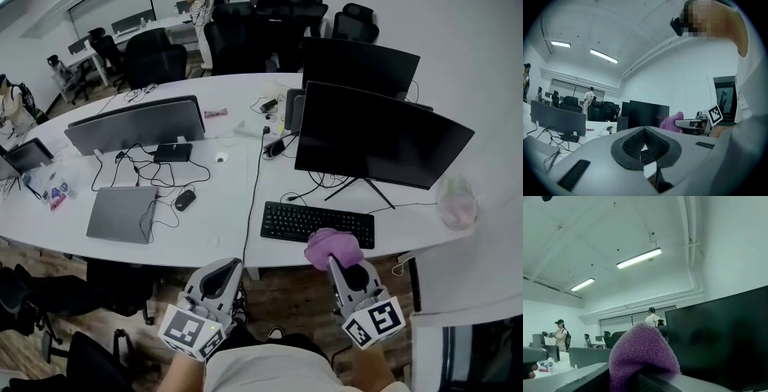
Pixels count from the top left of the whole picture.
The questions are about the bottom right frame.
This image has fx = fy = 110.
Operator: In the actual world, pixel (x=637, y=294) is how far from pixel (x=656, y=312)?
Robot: 104cm
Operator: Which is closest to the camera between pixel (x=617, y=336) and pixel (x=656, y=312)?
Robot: Pixel (x=617, y=336) is closer to the camera.
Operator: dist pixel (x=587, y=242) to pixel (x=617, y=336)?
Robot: 259cm or so.
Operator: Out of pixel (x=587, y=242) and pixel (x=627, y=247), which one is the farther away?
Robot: I'd go with pixel (x=627, y=247).
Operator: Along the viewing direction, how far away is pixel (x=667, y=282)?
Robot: Its depth is about 405cm.
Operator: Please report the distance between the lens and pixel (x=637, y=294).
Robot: It's 429cm away.
